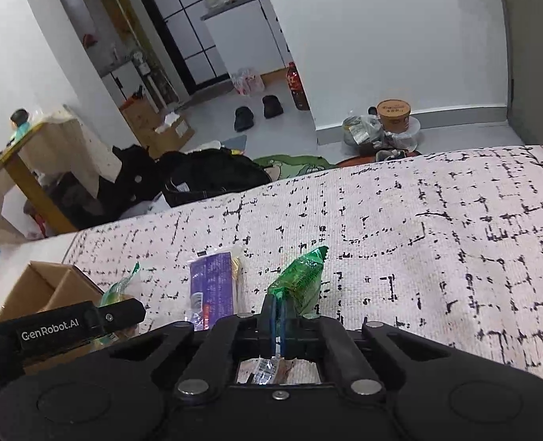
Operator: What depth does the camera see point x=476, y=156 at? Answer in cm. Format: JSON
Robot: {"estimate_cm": 25.1}
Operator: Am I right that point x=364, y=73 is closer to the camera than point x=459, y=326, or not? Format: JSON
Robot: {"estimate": false}
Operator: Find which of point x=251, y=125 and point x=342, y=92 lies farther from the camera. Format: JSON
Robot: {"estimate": "point x=251, y=125"}
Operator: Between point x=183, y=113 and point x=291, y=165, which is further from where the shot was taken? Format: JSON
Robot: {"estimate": "point x=183, y=113"}
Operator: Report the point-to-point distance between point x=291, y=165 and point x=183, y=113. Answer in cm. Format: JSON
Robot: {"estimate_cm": 180.5}
